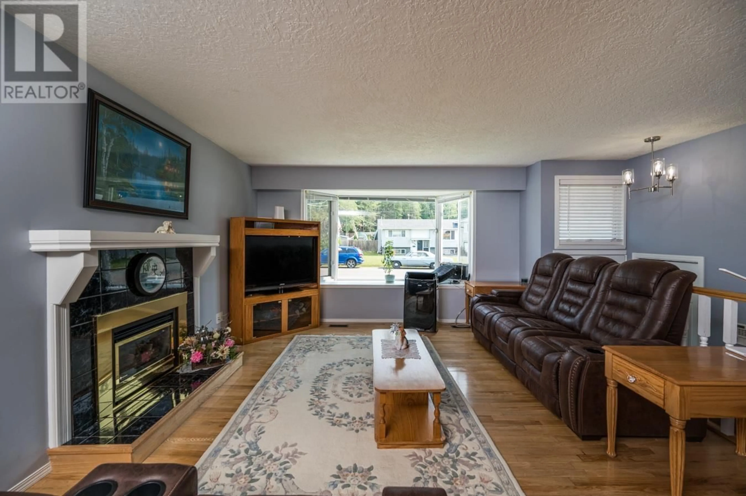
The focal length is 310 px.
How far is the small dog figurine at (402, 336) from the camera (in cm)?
269.3
